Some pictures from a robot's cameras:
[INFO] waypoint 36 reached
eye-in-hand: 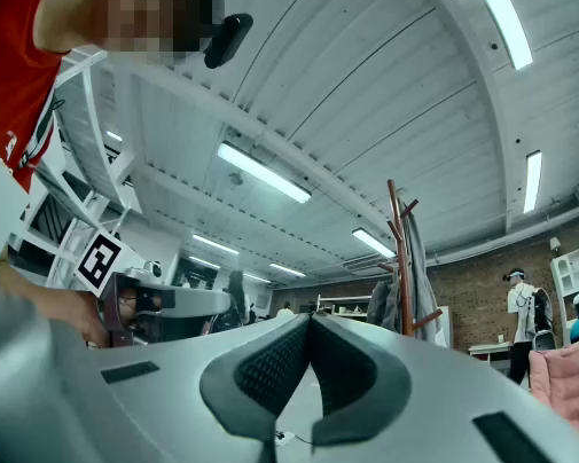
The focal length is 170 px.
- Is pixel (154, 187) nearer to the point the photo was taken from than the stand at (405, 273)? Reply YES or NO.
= NO.
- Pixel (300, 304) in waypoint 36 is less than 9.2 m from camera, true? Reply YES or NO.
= YES.
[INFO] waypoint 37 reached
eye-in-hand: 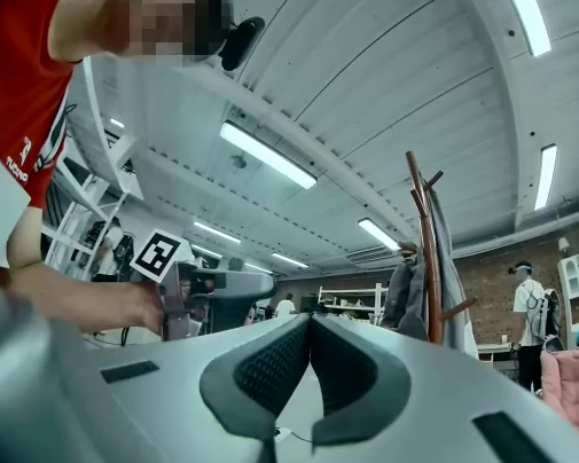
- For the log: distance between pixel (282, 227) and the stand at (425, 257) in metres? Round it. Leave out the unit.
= 3.6
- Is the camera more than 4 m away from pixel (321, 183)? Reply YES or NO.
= NO.
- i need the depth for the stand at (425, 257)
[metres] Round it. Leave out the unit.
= 0.4
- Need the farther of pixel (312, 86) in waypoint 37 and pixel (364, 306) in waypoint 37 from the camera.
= pixel (364, 306) in waypoint 37
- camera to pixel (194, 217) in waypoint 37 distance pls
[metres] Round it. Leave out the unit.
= 4.6
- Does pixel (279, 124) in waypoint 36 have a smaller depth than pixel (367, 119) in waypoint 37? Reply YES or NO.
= NO.
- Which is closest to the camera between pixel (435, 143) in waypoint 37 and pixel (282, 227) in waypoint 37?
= pixel (435, 143) in waypoint 37
